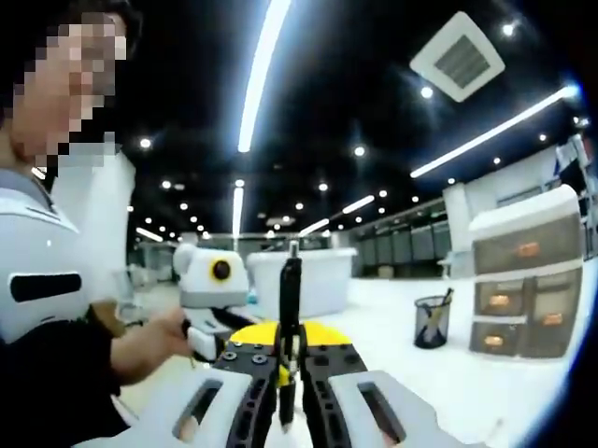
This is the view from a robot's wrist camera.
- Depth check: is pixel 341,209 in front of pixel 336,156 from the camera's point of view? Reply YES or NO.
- NO
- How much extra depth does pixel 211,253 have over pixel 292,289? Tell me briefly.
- About 0.3 ft.
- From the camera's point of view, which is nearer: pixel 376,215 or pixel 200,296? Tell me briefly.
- Pixel 200,296, by the look of it.
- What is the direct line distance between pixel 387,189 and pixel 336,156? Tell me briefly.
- Looks like 6.5 ft.
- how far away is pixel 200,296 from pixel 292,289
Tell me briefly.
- Best guess: 0.4 ft.
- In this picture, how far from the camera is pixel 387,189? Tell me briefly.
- 14.7 ft or so.
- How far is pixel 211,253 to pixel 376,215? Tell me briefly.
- Around 18.0 ft.
